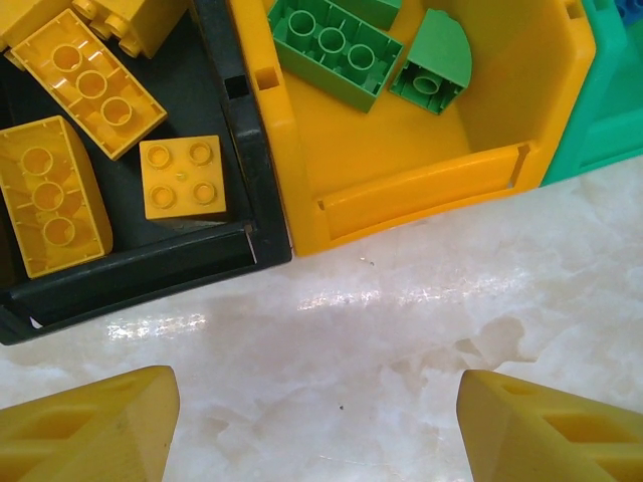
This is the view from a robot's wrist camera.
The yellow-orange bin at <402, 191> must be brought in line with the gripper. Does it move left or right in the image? Left
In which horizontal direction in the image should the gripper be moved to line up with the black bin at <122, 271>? Left
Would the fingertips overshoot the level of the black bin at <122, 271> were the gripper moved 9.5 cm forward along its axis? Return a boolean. True
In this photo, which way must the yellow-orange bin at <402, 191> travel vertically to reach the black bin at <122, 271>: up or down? Down
